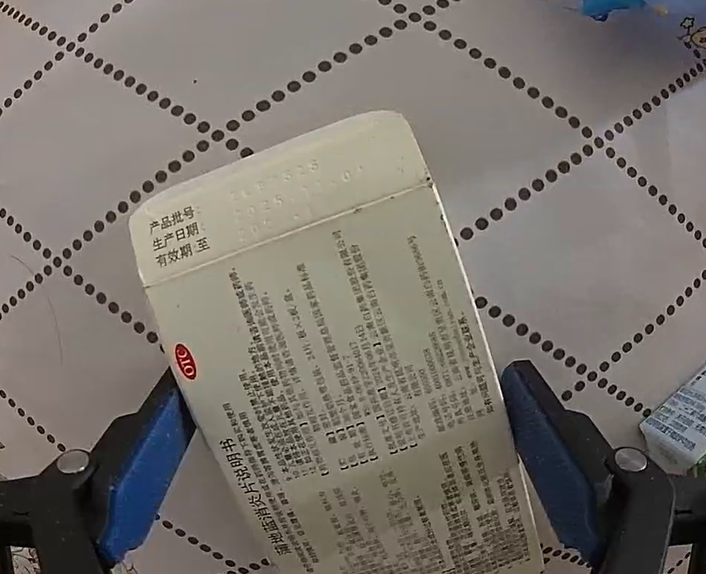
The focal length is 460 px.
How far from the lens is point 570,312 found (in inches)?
7.18

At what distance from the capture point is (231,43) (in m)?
0.171

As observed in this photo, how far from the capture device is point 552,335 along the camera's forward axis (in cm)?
18.4

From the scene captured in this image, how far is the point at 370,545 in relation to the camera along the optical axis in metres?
0.124

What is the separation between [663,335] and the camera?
18.3 cm

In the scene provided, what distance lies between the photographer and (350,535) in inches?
4.89

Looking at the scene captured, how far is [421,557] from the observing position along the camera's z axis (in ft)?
0.405

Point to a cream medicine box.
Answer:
(338,371)

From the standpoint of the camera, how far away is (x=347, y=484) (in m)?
0.123

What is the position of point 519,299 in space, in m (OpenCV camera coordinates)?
(0.069, 0.006, 0.182)

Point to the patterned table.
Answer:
(197, 35)

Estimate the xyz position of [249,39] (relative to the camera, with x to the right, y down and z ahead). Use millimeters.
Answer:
(-45, -105, 171)
